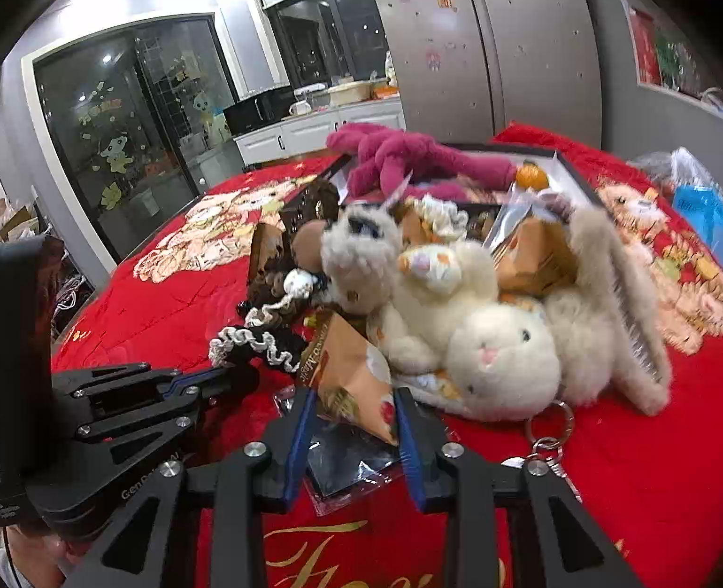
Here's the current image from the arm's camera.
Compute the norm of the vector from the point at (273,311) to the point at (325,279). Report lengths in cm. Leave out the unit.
3.8
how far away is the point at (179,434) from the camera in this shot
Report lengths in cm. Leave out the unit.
8.9
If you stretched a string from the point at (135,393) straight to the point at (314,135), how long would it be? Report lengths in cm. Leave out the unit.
190.5
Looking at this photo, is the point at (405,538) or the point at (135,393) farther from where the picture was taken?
point at (135,393)
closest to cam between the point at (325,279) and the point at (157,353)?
point at (325,279)
